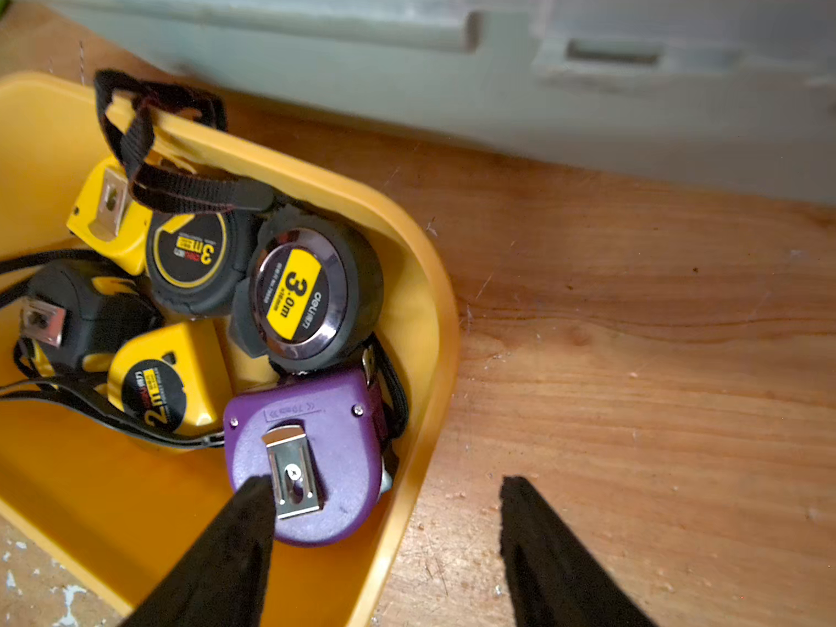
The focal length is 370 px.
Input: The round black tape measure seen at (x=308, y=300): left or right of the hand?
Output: left
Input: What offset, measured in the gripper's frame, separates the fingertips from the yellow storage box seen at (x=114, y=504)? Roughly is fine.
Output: left by 13cm / down by 7cm / forward by 4cm
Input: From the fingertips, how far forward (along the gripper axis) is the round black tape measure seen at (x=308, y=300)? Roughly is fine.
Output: about 7cm
